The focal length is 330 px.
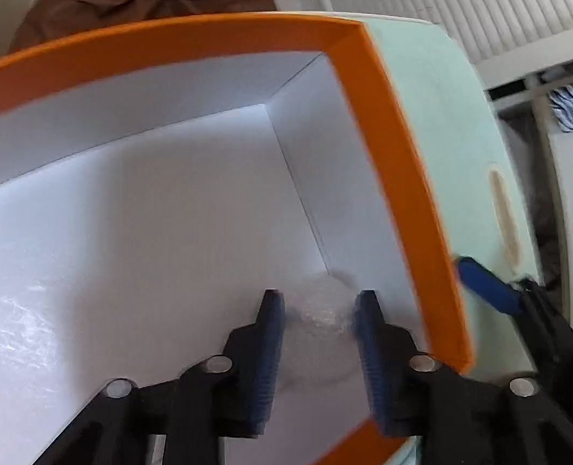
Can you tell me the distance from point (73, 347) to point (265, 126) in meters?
0.13

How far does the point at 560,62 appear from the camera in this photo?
34.1 cm

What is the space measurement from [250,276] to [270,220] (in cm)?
2.6

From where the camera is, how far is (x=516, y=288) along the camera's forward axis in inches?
7.64

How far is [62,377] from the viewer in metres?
0.10

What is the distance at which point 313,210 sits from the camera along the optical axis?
150 millimetres

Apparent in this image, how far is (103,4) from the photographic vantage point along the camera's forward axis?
1.190 feet

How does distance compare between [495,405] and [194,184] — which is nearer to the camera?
[495,405]

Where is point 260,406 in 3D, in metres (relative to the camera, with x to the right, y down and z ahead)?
(-0.007, 0.043, 0.074)

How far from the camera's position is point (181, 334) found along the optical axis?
12.3 centimetres

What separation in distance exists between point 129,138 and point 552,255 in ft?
2.82

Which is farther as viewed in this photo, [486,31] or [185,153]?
[486,31]

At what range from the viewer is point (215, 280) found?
0.13 metres

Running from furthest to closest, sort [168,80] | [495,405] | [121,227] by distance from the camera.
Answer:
[121,227], [168,80], [495,405]

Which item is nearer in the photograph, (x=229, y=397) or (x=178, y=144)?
(x=229, y=397)

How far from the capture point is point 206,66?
93 millimetres

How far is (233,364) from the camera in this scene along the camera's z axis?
0.08m

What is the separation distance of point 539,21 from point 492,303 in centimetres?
50.9

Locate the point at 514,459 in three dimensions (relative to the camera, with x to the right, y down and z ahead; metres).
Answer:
(0.046, 0.049, 0.045)

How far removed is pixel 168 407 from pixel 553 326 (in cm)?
23.9

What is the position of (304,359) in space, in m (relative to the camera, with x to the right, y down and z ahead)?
(0.007, 0.057, 0.143)

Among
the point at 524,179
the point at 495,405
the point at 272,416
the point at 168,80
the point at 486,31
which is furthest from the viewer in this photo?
the point at 524,179

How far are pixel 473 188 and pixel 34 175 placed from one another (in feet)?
0.91
